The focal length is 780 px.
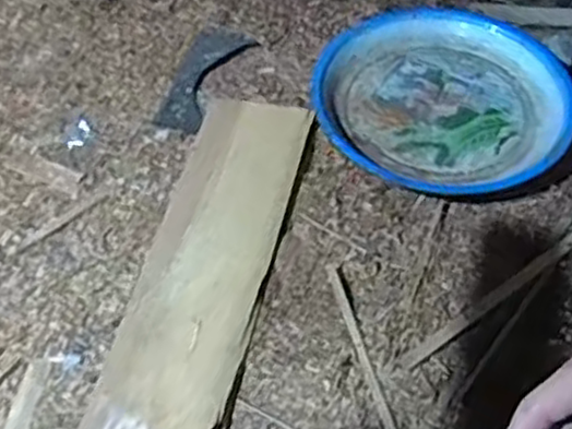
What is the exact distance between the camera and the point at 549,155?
43.01 inches

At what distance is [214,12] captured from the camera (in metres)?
1.313

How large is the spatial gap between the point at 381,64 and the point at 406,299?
43.8cm

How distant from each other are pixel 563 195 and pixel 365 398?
40.4 cm

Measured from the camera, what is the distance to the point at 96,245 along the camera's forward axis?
3.560 ft

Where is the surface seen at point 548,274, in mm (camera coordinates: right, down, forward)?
(345, 79, 988)

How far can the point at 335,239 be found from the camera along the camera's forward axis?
1.034m

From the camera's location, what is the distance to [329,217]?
1.055m

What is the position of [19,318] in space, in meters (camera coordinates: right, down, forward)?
(-0.329, 0.129, 1.031)

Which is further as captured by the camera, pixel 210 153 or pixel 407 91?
pixel 407 91

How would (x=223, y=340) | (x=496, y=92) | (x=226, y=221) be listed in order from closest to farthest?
(x=223, y=340) → (x=226, y=221) → (x=496, y=92)

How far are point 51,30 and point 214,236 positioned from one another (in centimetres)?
91.3

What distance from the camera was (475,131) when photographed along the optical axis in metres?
1.132

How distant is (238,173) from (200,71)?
0.681m

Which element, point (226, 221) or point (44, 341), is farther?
point (44, 341)

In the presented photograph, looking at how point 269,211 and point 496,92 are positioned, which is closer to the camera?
point 269,211

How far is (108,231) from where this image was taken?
3.599 feet

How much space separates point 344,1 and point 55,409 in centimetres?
80.0

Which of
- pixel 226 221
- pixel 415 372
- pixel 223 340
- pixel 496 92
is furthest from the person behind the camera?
pixel 496 92

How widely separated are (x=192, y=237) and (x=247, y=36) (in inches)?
31.08

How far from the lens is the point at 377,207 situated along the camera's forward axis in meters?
1.061

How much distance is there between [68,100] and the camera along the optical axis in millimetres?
1224

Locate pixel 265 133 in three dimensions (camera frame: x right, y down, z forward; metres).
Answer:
(-0.013, -0.060, 0.576)
